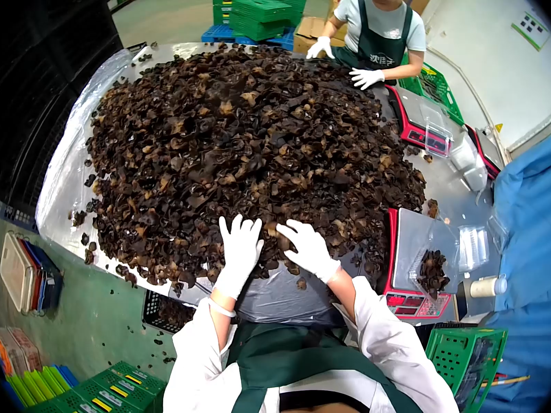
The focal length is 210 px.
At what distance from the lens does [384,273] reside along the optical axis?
1.764 feet

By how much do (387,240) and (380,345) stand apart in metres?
0.36

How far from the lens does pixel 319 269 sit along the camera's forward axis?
442 mm

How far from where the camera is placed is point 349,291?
389mm

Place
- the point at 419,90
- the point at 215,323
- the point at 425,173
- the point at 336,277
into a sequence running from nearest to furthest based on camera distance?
the point at 215,323 < the point at 336,277 < the point at 425,173 < the point at 419,90

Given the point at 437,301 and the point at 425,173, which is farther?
the point at 425,173

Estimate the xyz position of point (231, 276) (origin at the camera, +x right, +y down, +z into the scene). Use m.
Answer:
(-0.089, 0.141, 0.409)

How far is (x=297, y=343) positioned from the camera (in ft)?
1.18

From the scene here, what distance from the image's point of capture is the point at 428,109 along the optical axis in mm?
674

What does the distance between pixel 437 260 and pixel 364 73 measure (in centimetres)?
83.3

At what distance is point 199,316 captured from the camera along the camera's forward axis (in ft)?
1.16

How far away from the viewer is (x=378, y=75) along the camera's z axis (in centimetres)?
77.2

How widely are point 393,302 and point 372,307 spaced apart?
0.633ft

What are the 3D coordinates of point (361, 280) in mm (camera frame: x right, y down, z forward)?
(183, 157, 406)

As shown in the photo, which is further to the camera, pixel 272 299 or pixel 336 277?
pixel 272 299

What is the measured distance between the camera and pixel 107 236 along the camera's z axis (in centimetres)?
47.0

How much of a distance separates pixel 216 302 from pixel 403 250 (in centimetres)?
47.1

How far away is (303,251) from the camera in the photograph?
18.68 inches

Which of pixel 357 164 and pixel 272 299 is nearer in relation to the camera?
pixel 272 299

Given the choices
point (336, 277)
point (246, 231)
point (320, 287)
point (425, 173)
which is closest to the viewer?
point (336, 277)

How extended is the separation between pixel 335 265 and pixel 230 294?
229 mm

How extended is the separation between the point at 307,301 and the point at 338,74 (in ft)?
3.02

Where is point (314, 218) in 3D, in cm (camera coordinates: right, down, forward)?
(10.4, 3.1, 55.6)
